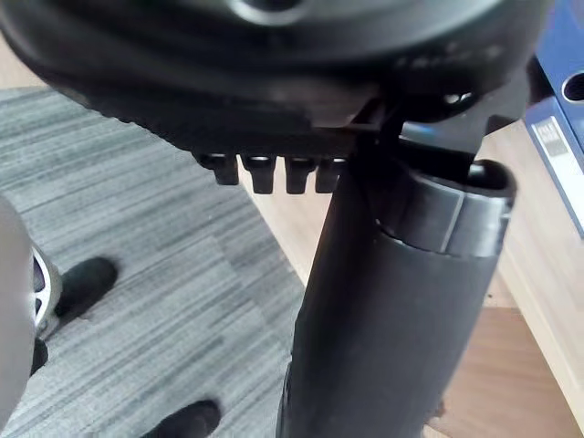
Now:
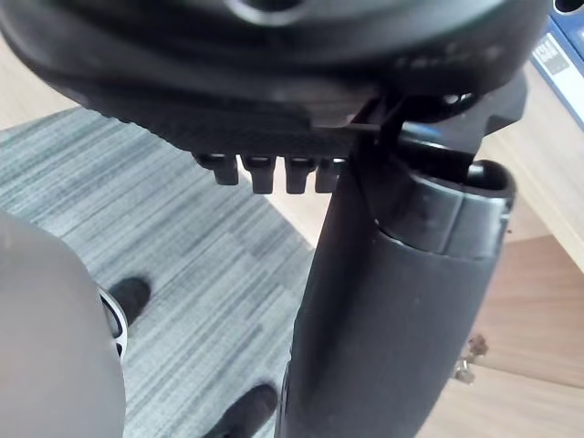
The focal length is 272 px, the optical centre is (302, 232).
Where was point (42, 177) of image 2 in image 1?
[40, 141]
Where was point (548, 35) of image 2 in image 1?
[552, 118]
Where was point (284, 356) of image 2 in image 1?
[238, 375]
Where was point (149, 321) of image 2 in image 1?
[107, 309]
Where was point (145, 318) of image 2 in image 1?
[104, 305]
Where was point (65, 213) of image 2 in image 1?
[53, 182]
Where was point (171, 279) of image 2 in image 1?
[141, 271]
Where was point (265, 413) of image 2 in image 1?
[203, 432]
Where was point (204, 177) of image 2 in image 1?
[202, 177]
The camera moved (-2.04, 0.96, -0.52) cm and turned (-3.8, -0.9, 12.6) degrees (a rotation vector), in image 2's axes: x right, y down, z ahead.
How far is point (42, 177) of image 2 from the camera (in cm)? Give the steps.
Match in image 1: (40, 141)
Lens distortion: small
Without the rotation = (40, 141) rotated by (3.8, 0.9, -12.6) degrees = (28, 182)
Disparity in x = 28 - 42 = -14 px
Pixels from centre = 28 - 302 = -274 px
Depth = (focal length × move right - pixels from centre × move ahead) / disparity = (272 × (-2.04) - (-274) × (-0.52)) / (-14) = (-554.88 - 142.48) / (-14) = -697.36 / (-14) = 49.8 cm
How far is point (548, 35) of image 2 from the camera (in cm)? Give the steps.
Match in image 1: (552, 118)
Lens distortion: too large to triangulate
Depth ≈ 25.5 cm
